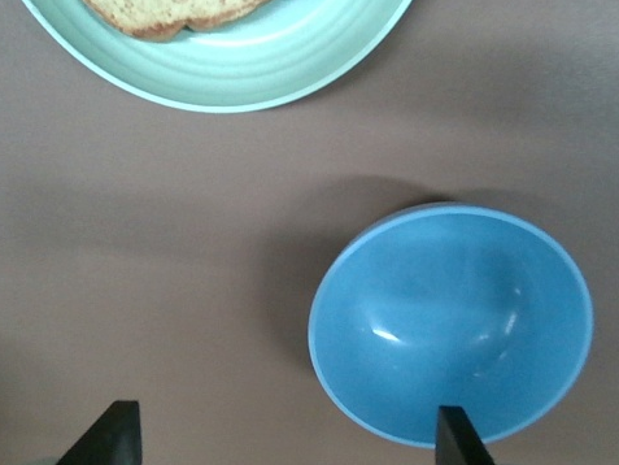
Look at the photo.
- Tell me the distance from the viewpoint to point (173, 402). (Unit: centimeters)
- about 33.1 cm
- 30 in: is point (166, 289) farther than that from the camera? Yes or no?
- no
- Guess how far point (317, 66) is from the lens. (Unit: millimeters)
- about 235 mm
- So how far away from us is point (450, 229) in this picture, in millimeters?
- about 265 mm
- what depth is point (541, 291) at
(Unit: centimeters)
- about 25.6 cm
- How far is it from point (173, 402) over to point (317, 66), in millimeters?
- about 232 mm
